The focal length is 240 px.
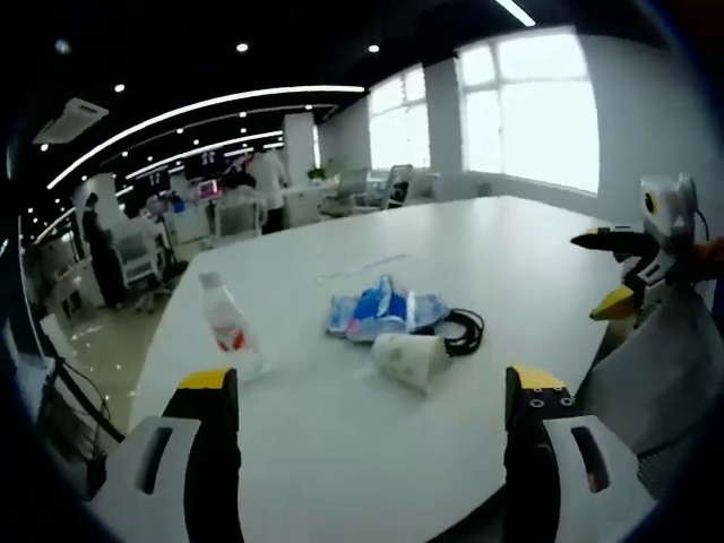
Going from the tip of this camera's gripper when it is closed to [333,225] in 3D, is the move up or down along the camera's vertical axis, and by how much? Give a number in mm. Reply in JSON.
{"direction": "up", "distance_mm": 172}

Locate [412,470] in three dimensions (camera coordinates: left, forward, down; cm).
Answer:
(-3.4, 14.3, 16.2)

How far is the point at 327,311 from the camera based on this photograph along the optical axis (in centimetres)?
31.4

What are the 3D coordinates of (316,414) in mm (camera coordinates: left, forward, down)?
(49, 182, 127)

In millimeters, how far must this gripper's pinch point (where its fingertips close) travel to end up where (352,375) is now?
120

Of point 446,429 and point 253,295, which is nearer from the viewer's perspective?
point 446,429

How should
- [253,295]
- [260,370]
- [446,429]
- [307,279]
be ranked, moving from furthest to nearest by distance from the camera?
[307,279]
[253,295]
[260,370]
[446,429]

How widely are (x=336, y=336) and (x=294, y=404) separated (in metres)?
0.104

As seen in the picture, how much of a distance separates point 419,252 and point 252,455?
49.5cm

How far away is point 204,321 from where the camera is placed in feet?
0.811

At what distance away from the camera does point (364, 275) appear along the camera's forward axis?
1.364 feet

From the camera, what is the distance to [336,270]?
0.414 m

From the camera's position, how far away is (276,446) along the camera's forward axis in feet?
0.477

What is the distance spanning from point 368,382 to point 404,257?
1.077ft

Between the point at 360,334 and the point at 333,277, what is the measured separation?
0.145 m

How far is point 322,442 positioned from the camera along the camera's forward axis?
0.518 feet

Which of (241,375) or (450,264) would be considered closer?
(241,375)

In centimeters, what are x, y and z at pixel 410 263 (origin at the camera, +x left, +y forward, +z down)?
(-8.0, 48.6, -1.7)

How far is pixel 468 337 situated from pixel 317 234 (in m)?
0.410

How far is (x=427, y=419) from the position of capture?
0.625ft

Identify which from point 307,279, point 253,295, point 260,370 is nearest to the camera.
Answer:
point 260,370

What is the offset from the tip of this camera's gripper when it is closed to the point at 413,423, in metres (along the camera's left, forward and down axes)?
(-0.041, 0.061, 0.089)

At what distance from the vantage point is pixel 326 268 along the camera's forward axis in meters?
0.416

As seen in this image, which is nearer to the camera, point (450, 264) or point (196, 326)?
point (196, 326)

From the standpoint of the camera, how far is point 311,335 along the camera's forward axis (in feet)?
0.888

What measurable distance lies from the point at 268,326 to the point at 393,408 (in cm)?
17.4

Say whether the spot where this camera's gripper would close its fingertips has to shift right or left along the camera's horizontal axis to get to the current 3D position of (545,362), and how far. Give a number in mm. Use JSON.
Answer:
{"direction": "right", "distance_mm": 255}
